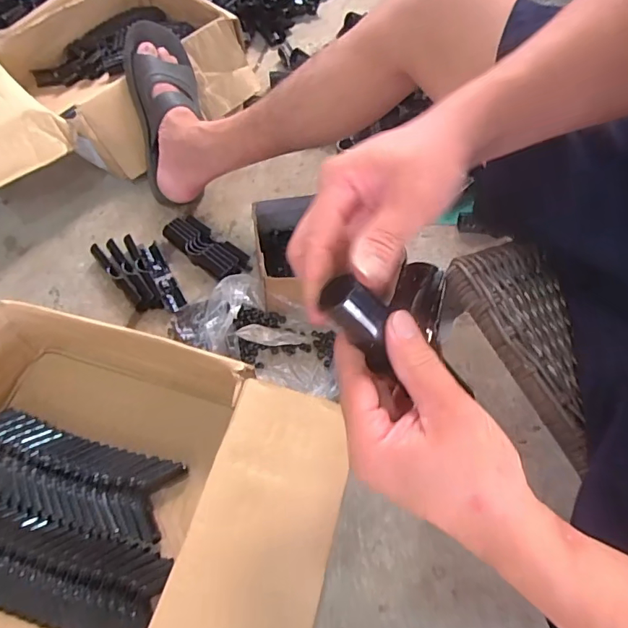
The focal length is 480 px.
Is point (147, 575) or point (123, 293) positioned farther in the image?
point (123, 293)

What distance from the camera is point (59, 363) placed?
65.8 centimetres

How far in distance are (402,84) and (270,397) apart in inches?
14.97

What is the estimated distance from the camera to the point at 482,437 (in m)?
0.26

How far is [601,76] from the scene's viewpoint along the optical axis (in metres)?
0.31

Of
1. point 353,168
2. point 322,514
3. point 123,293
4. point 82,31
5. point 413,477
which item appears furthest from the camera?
point 82,31

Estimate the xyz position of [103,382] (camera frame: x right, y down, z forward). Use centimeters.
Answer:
(-27.9, 9.0, 64.6)

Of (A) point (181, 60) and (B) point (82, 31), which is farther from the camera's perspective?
(B) point (82, 31)

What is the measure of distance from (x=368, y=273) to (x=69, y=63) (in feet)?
3.00

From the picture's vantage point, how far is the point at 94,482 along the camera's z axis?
56.8 centimetres

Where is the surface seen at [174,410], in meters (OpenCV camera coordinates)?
(-0.180, 0.123, 0.628)

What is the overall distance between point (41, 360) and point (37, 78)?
1.915 ft

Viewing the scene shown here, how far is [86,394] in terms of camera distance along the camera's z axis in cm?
64.1

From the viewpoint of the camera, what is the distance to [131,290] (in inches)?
27.99

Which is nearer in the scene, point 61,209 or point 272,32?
point 61,209

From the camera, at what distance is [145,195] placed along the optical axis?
0.82 meters

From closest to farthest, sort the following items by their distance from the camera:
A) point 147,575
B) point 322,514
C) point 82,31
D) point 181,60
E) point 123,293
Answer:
point 322,514, point 147,575, point 123,293, point 181,60, point 82,31

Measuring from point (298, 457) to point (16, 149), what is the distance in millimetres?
630

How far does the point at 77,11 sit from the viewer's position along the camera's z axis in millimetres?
895

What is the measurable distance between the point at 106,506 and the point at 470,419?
1.523ft

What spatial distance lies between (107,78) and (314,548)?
0.89m

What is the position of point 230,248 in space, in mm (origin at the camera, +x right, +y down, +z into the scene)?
(-125, -99, 719)

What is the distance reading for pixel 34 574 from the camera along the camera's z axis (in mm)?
527
